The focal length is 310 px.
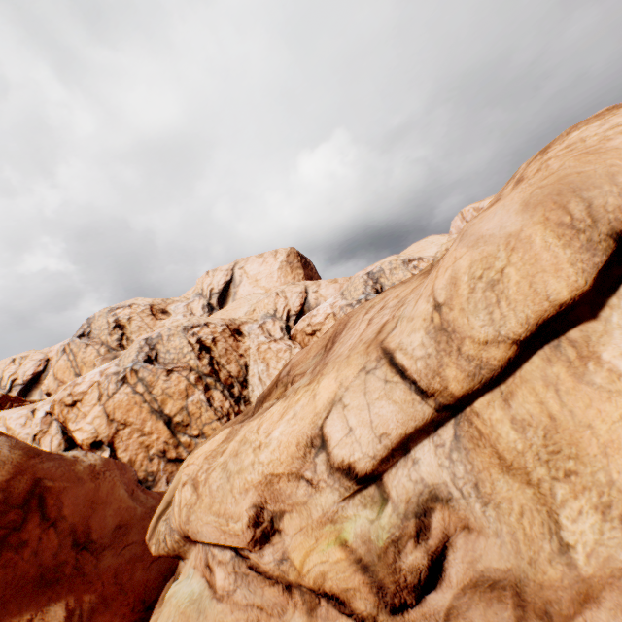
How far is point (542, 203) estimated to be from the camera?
229 inches

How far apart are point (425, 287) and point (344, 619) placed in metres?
7.26

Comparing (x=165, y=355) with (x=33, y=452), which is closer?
(x=33, y=452)

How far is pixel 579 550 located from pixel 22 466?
50.6ft

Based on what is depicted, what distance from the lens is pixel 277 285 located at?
7269 cm

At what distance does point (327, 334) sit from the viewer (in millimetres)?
11578

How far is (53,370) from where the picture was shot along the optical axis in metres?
73.6

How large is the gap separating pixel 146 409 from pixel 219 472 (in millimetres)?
28860

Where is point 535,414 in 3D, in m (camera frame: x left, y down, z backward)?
(-3.75, 1.73, -5.19)

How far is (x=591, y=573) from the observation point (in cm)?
427

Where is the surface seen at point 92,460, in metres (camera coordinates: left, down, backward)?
(9.56, 6.54, -13.63)

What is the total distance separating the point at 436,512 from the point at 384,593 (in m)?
1.78

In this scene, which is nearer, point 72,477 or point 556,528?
point 556,528

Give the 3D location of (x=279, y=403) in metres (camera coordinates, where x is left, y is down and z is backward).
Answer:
(0.78, 2.30, -7.71)

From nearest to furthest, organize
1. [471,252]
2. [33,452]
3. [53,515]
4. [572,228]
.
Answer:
[572,228], [471,252], [53,515], [33,452]

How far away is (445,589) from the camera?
5.38 meters

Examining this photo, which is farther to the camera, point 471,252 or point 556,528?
point 471,252

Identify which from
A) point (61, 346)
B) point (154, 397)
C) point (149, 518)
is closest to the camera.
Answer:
point (149, 518)

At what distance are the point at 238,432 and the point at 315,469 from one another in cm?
226

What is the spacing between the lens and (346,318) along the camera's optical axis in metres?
11.3

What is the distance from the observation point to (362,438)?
21.2 ft

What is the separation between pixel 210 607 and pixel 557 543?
7.44 m

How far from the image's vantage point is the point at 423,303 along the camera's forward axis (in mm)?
7262
